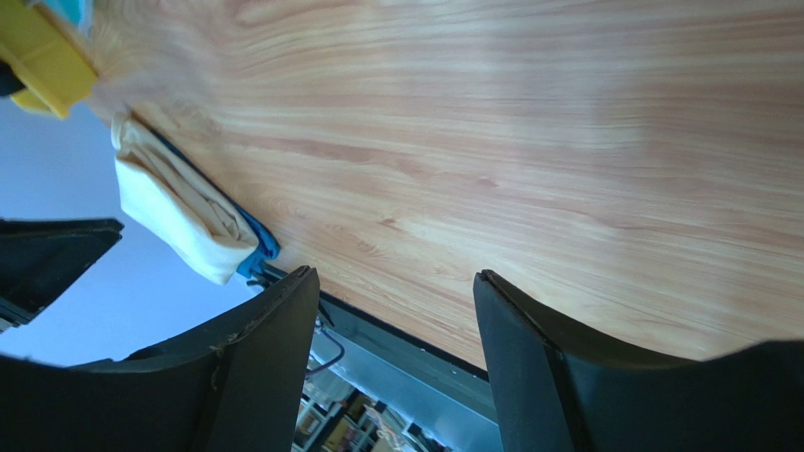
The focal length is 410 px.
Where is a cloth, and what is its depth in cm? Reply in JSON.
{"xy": [171, 199], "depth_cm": 47.8}
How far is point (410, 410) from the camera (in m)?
0.845
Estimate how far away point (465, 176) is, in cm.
20.8
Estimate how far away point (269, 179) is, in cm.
38.0
